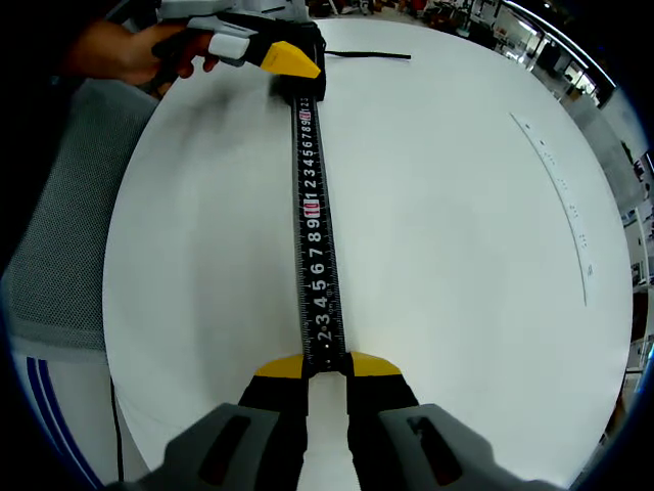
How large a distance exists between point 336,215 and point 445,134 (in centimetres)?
14.6

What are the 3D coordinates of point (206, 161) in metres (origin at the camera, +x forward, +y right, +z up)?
(0.172, -0.119, 0.088)

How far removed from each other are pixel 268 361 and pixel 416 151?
202mm

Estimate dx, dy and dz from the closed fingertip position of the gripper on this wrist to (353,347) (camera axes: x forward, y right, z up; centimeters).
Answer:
(0.1, 1.1, 0.1)

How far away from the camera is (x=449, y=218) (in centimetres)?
14.7

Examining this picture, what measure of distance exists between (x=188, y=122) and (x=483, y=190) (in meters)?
0.343

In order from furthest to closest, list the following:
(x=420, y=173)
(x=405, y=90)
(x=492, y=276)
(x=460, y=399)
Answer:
(x=405, y=90) > (x=420, y=173) > (x=492, y=276) > (x=460, y=399)

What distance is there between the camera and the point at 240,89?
0.206 m

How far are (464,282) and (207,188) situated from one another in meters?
0.221

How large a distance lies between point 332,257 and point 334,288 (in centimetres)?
1.8

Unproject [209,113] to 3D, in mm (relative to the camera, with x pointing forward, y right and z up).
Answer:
(196, -148, 172)

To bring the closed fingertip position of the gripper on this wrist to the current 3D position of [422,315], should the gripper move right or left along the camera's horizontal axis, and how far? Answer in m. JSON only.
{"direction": "right", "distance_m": 0.058}

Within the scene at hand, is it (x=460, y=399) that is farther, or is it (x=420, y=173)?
(x=420, y=173)

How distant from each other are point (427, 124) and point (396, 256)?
14.7cm

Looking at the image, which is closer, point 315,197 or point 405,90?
point 315,197

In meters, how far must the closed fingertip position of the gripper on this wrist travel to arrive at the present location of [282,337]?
0.035

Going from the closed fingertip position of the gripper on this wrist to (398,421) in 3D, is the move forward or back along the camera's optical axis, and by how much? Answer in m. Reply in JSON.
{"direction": "back", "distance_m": 0.075}

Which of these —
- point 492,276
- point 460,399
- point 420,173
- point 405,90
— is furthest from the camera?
point 405,90

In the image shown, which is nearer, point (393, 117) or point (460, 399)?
point (460, 399)

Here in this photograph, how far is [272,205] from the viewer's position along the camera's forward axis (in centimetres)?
15.5

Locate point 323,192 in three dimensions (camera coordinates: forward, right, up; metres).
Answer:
(0.134, -0.004, 0.038)

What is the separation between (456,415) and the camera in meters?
0.106

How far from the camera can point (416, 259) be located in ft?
0.458

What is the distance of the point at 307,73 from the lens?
0.438 ft

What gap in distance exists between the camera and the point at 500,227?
0.469 ft

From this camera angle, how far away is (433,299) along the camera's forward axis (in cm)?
13.2

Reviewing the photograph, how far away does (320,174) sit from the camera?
13.8 cm
